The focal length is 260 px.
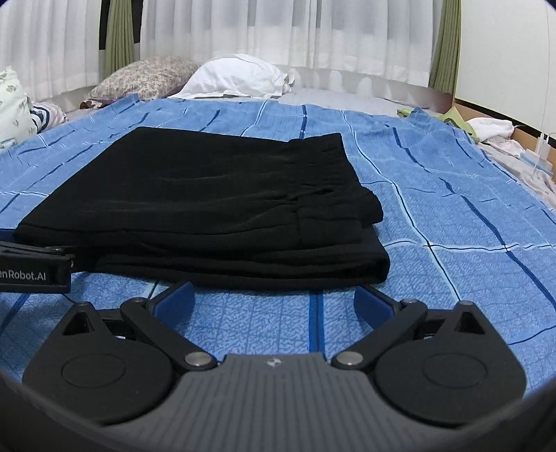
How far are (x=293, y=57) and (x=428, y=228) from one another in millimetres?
1521

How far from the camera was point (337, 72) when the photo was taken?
1.426 metres

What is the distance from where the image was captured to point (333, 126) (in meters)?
0.525

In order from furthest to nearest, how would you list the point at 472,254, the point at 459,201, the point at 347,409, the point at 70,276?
1. the point at 459,201
2. the point at 472,254
3. the point at 70,276
4. the point at 347,409

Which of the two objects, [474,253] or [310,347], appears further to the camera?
[474,253]

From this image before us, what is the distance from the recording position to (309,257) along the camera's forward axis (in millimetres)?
161

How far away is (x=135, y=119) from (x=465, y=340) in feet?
2.301

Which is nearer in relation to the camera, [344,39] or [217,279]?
[217,279]

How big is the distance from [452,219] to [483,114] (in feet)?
3.828

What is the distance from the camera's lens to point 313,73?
1456 millimetres

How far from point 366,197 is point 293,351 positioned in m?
0.132

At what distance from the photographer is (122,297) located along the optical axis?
0.456 ft

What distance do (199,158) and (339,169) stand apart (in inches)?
6.04

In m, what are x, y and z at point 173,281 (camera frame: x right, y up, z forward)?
(-0.065, -0.039, 0.154)

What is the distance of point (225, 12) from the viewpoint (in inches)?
48.34

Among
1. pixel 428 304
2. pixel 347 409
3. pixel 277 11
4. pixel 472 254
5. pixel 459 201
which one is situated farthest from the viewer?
pixel 277 11

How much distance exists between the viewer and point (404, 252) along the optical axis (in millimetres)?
185

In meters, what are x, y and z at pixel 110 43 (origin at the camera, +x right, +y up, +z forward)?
(-1.136, 1.215, 1.196)

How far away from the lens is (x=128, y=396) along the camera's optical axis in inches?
1.49

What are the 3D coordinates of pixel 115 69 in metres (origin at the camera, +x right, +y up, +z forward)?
(-1.103, 1.040, 1.312)

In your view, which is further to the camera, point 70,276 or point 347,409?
point 70,276

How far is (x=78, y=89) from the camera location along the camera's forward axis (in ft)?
3.871

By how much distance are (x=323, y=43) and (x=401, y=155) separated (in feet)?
4.285
